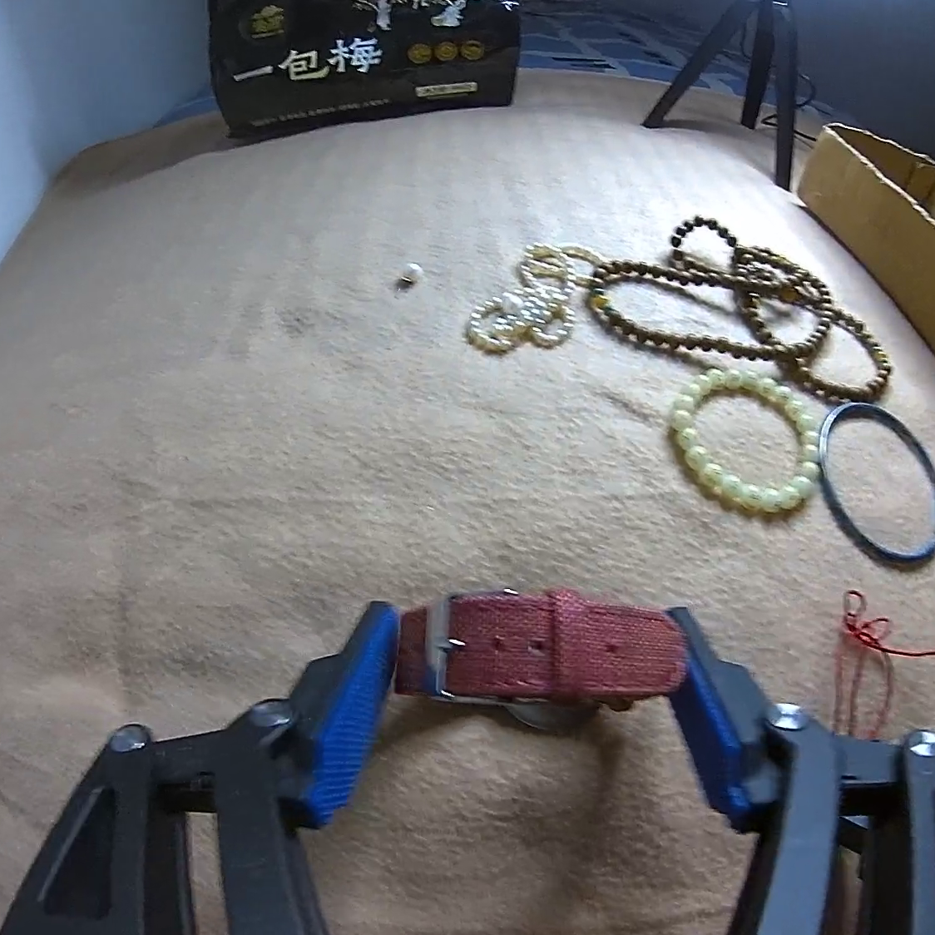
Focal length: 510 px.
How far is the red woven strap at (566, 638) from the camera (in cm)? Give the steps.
Real size ≈ 2.0 cm
Endpoints: (563, 702), (570, 590)
Size in the image = √((570 - 563)² + (702 - 590)²) = 112 px
Depth = focal length · real size / size in the image = 510 · 2.0 / 112 = 9.1 cm
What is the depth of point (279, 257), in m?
0.213
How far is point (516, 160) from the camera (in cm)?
27.1
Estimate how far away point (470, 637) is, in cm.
8.6
